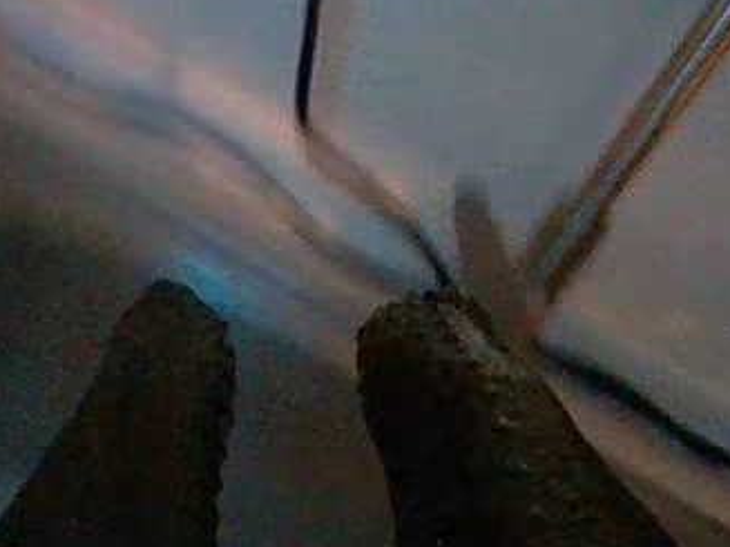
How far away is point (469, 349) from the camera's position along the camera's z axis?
0.088 metres

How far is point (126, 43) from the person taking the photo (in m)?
0.473

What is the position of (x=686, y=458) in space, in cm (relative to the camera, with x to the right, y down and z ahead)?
(15.7, 9.1, 46.8)

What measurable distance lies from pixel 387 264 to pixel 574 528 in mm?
398

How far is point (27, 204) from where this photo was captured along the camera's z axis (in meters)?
0.373

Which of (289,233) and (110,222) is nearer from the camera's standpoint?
(110,222)

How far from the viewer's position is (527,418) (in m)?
0.077

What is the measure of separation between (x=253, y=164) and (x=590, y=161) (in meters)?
0.168

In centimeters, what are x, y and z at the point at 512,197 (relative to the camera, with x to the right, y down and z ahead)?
(7.1, -3.8, 45.5)

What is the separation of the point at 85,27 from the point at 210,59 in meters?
0.073

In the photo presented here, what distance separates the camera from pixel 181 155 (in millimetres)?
472

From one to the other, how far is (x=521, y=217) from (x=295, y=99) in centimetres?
12.7

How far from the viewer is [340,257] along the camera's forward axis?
1.532ft

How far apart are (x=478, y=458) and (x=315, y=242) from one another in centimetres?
39.6

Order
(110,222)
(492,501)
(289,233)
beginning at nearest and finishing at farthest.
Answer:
(492,501)
(110,222)
(289,233)

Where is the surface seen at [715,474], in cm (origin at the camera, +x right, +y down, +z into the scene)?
(17.0, 9.8, 46.8)

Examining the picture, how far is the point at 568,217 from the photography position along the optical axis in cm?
41.0

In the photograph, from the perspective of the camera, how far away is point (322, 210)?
18.38 inches

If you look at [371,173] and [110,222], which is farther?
[371,173]

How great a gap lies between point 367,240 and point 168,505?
15.76 inches

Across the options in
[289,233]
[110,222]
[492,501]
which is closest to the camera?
[492,501]

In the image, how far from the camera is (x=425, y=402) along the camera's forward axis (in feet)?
0.275
